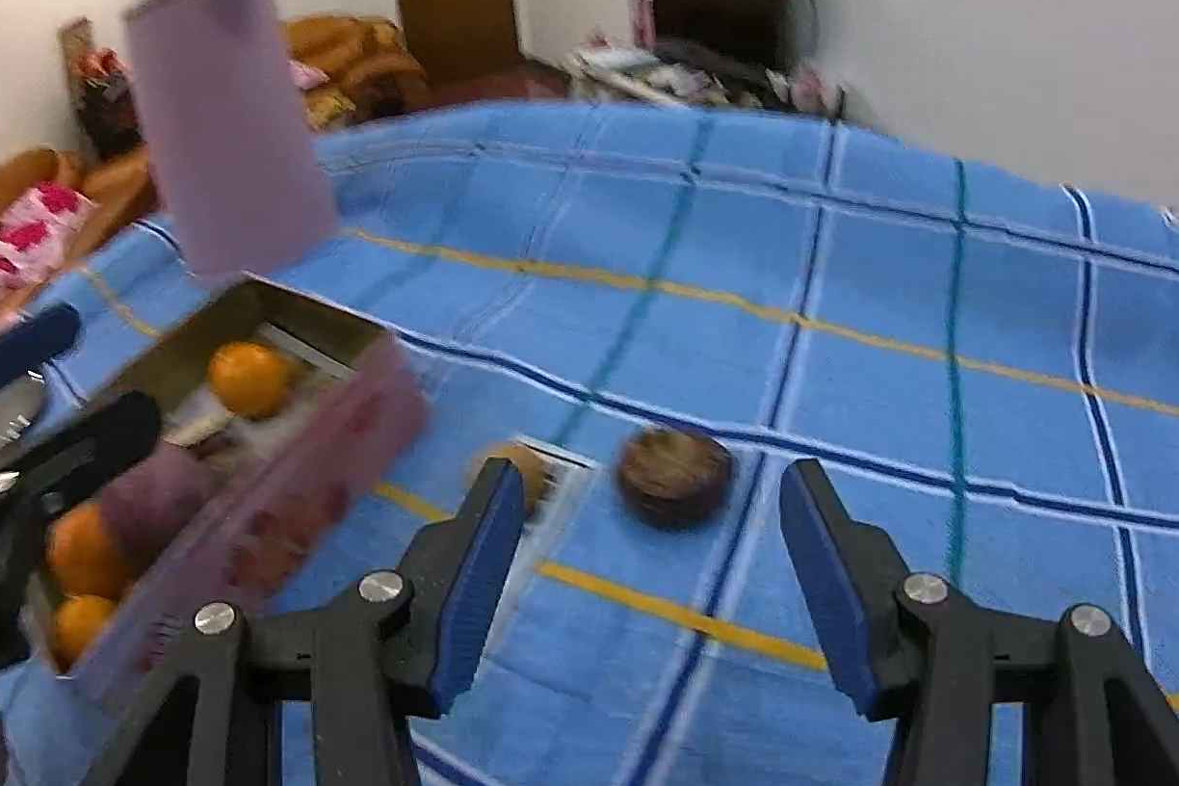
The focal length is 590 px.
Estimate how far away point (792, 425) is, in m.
0.23
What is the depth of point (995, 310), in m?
0.27
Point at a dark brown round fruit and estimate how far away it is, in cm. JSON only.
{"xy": [674, 475], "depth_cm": 18.9}
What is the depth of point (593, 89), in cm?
228.9
